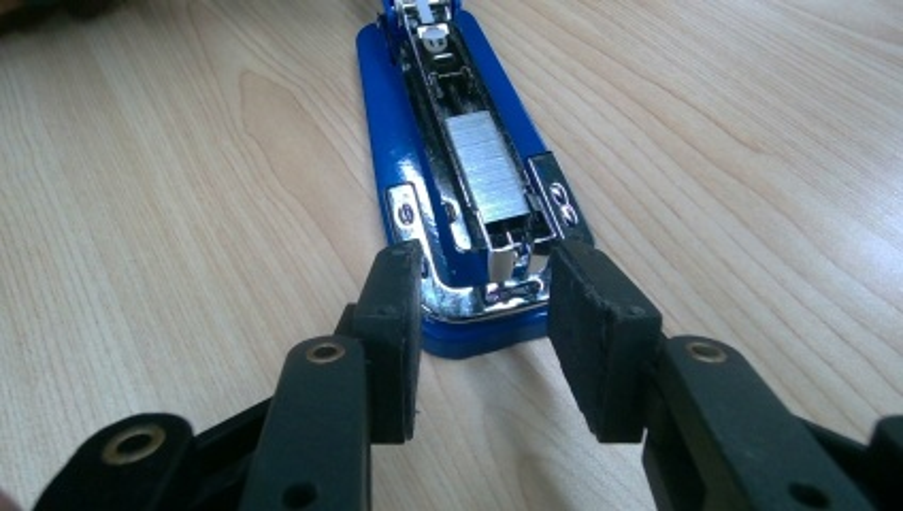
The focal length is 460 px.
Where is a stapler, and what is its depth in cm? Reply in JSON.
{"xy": [475, 192], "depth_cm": 11.7}
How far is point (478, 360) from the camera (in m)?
0.129
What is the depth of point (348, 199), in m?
0.157
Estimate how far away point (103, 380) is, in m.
0.130
